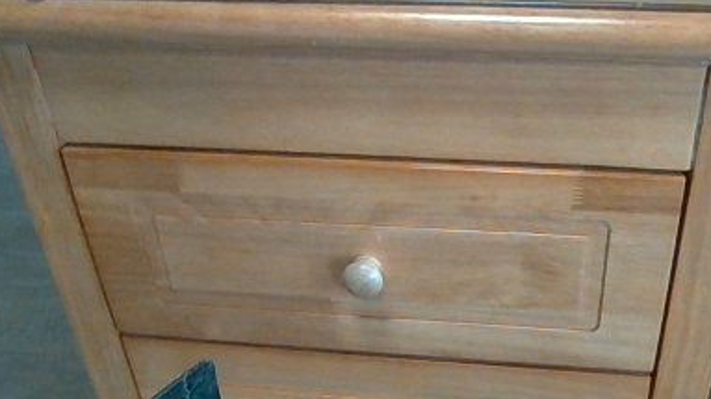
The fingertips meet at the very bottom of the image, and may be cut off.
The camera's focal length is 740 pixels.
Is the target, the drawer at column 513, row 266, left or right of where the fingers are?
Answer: Right, I think.
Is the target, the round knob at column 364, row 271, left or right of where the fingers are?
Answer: Left, I think.
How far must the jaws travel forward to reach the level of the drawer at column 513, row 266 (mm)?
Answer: It's 299 mm.
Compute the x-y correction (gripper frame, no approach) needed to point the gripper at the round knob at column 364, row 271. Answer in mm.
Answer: The gripper should go 61 mm to the left and 185 mm down.
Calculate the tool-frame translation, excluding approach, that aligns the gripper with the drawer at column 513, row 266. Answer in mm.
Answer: In the gripper frame, pointing the fingers straight at the drawer at column 513, row 266 calls for a shift of 29 mm to the right and 183 mm down.
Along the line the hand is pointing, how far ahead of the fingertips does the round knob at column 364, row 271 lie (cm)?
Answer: 29.6 cm.
